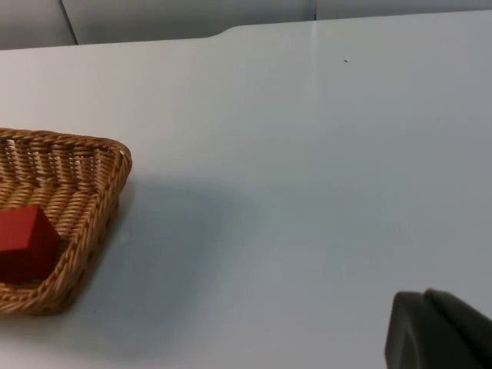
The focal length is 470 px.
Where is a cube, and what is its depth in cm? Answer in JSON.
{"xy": [23, 242], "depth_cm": 40.8}
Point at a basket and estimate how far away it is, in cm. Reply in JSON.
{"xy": [116, 164], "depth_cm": 45.8}
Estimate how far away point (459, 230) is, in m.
0.47
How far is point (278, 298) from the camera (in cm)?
43.0
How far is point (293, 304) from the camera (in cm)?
42.4
